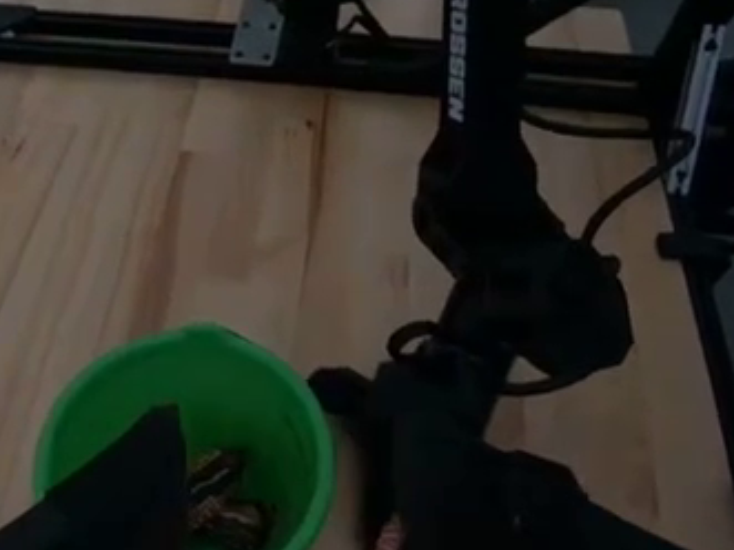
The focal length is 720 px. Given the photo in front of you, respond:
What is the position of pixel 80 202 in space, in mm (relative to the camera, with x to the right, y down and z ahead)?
(-273, -70, 658)

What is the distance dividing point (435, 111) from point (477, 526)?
0.740 meters

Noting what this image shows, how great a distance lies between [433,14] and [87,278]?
51.7 centimetres

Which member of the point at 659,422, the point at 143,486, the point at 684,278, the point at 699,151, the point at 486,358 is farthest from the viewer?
the point at 699,151

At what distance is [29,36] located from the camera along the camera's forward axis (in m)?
0.784

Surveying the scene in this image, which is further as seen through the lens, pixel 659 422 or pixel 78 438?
pixel 659 422

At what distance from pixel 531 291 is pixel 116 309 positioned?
0.341 m

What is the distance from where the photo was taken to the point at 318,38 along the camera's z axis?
0.777m

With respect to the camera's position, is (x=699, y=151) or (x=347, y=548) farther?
(x=699, y=151)

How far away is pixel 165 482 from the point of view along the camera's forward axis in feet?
0.257

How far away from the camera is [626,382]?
61.6 centimetres

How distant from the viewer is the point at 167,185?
2.244 feet

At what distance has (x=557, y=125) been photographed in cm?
79.5

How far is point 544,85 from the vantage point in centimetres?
81.7

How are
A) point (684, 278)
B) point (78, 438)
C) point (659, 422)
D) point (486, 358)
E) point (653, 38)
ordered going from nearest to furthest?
point (78, 438) → point (486, 358) → point (659, 422) → point (684, 278) → point (653, 38)

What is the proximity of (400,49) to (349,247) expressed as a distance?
0.883ft

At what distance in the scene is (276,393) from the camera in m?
0.431

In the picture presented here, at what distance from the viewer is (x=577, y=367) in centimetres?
44.5

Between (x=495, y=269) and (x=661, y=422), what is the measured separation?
0.224 metres

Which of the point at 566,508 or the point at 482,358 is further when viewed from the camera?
the point at 482,358

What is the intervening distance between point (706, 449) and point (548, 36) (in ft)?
1.635

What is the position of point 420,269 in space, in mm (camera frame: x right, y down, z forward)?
(44, -4, 660)

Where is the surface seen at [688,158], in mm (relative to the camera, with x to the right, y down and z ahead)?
(301, -109, 759)
